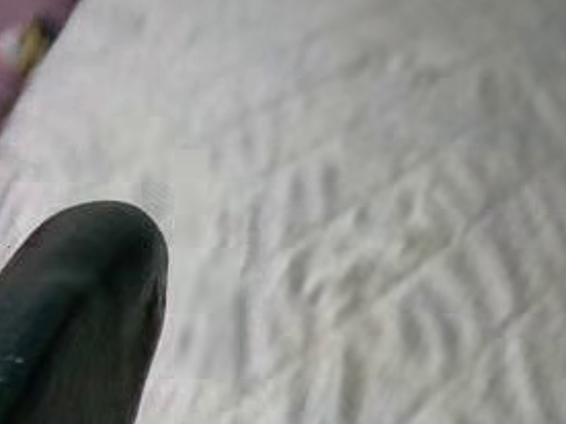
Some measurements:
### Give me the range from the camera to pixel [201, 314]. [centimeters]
62.1 centimetres.

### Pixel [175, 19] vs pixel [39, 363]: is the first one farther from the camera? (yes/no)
Yes.

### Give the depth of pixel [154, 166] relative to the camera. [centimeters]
78.7 centimetres.

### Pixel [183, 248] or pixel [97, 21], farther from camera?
Pixel [97, 21].

